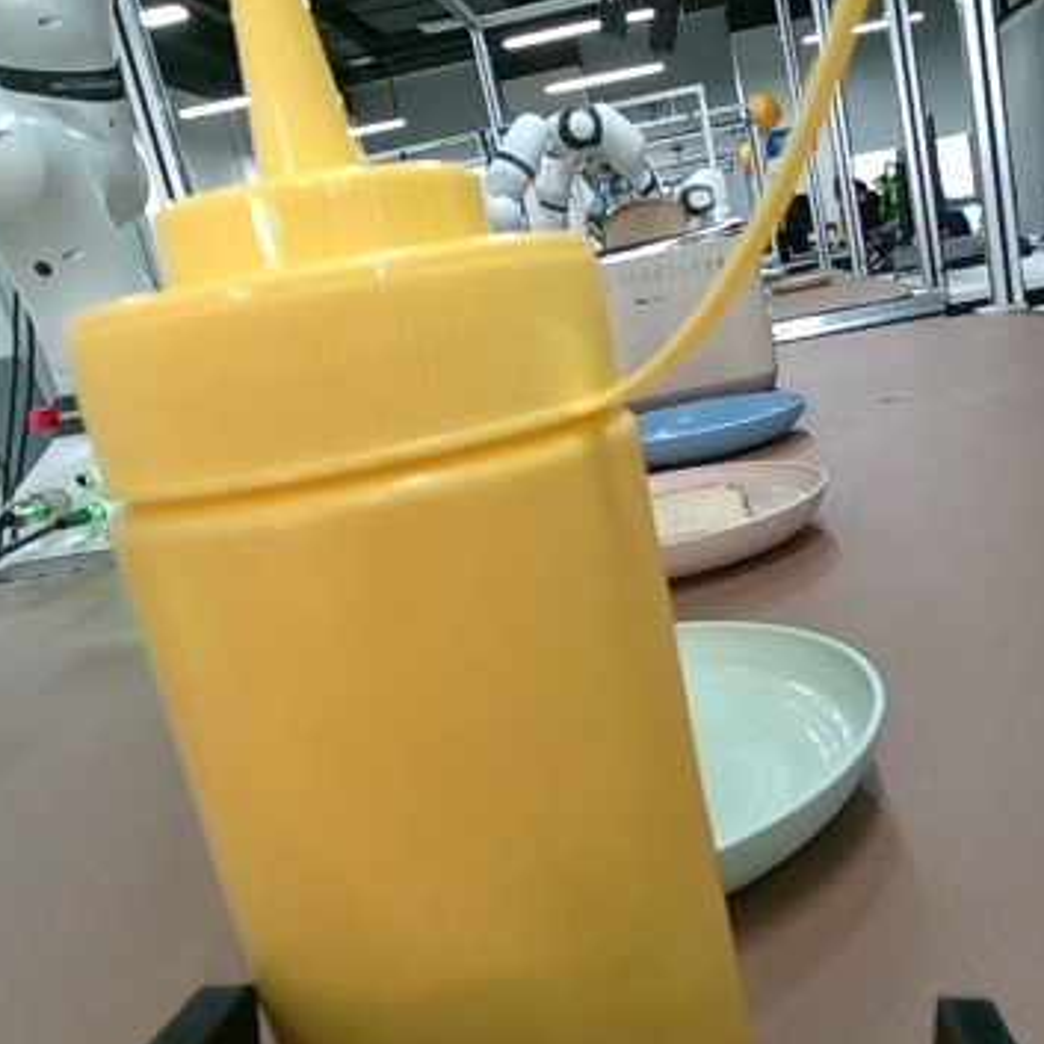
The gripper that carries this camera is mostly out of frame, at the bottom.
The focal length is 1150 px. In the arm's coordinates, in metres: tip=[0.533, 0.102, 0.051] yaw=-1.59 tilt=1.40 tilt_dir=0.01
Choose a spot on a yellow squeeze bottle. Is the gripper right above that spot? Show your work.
Yellow squeeze bottle: pixel (445, 782)
Spot straight below the gripper: below the picture
Gap right in the picture ≈ 0.001 m
Gap up in the picture ≈ -0.042 m, after correcting for the viewing angle (in raw pixels, the point is above the landing spot)
Picture right, in the arm's axes = (cos(yaw), sin(yaw)) = (cos(-1.59), sin(-1.59)) = (-0.019, -1.000)
Picture up, in the arm's axes = (-sin(yaw), cos(yaw)) = (1.000, -0.019)
Move = gap right × picture right + gap up × picture up = 0.001 × (-0.019, -1.000) + (-0.042) × (1.000, -0.019) = (-0.042, 0.000) m
Goal = tip + move = (0.533, 0.102) + (-0.042, 0.000) = (0.491, 0.102) m
Length of the move = √((-0.042)² + 0.000²) = 0.042 m
Lined up (within 0.02 m)? 0.042 ≥ 0.02, so no
